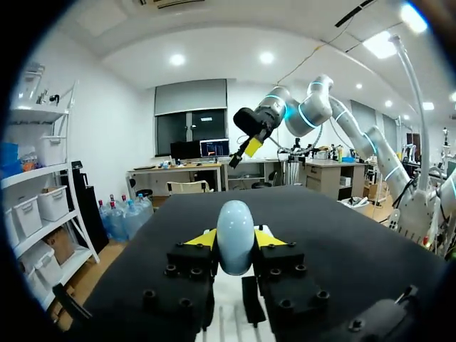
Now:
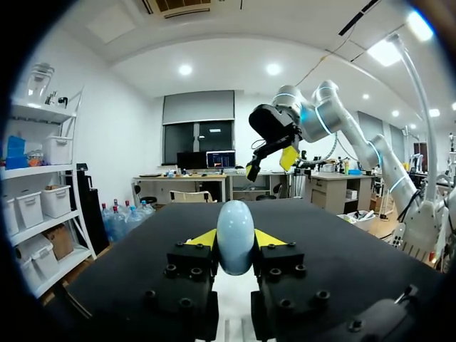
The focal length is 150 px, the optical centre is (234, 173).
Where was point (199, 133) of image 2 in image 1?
[191, 123]
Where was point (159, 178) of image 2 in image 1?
[154, 170]
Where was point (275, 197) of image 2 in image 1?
[270, 184]
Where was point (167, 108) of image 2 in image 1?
[159, 99]
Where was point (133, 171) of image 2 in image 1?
[127, 164]
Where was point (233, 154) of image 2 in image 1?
[226, 142]
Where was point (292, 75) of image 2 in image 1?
[286, 63]
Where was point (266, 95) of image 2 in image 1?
[260, 82]
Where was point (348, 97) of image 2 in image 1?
[341, 86]
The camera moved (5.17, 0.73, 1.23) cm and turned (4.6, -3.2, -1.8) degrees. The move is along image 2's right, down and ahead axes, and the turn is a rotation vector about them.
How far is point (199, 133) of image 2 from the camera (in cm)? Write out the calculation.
In image 1: (191, 123)
Lens distortion: too large to triangulate
Depth ≈ 305.3 cm
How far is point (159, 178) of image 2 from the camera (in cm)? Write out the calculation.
In image 1: (154, 170)
Lens distortion: too large to triangulate
Depth ≈ 222.3 cm
